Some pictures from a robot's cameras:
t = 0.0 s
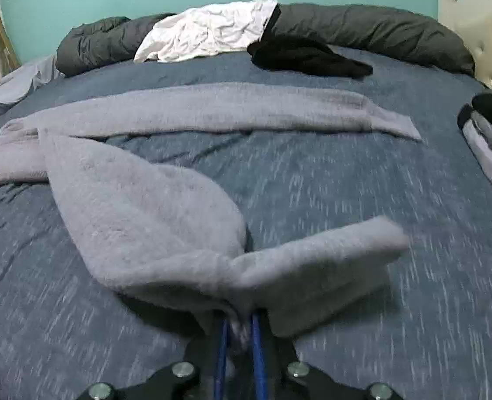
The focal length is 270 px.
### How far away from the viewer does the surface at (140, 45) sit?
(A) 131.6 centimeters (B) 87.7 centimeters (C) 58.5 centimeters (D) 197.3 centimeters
(B)

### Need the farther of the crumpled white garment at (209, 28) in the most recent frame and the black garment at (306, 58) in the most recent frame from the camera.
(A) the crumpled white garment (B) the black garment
(A)

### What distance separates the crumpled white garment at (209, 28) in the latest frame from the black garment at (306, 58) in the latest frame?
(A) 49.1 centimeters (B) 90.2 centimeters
(A)

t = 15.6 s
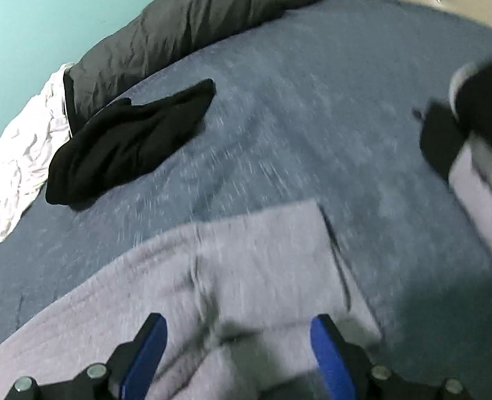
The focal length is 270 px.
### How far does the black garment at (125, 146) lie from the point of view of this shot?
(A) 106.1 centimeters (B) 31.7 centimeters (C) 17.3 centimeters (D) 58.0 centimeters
(B)

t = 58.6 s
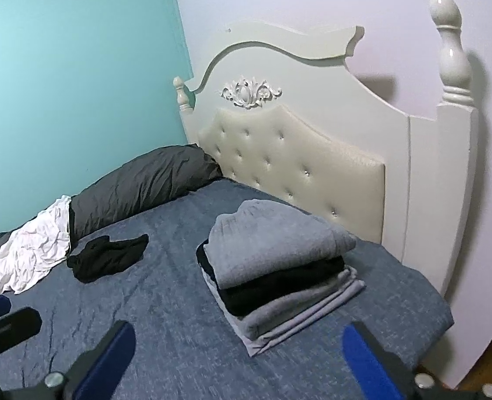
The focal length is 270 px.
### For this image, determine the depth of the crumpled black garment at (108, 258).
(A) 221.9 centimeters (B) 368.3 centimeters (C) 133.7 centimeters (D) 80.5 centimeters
(D)

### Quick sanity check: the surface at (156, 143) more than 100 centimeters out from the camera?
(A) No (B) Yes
(B)

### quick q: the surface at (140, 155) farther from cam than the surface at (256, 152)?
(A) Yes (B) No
(A)

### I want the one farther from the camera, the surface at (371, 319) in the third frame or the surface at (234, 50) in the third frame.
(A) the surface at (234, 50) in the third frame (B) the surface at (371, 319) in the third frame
(A)

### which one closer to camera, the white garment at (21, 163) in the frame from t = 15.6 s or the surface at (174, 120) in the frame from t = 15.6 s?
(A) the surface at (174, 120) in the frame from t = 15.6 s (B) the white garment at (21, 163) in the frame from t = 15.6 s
(A)

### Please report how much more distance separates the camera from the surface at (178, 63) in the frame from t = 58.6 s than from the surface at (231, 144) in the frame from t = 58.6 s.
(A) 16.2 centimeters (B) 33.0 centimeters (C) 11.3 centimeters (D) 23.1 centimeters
(B)

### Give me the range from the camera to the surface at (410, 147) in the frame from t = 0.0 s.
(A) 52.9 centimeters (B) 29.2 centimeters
(B)

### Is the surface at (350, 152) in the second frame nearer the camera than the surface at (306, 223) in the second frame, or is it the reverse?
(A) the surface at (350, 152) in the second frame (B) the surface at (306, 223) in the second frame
(B)

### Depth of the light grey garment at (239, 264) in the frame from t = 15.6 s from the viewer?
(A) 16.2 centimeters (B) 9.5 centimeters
(A)

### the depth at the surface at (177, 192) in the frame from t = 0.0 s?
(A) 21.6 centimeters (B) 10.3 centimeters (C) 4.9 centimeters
(A)

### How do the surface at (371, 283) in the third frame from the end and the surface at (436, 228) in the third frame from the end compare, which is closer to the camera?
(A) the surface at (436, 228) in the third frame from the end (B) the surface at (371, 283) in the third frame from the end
(B)

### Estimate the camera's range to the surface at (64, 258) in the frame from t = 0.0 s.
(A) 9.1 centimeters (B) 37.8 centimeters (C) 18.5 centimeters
(C)

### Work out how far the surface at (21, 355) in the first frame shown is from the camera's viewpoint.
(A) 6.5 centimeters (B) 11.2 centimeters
(B)

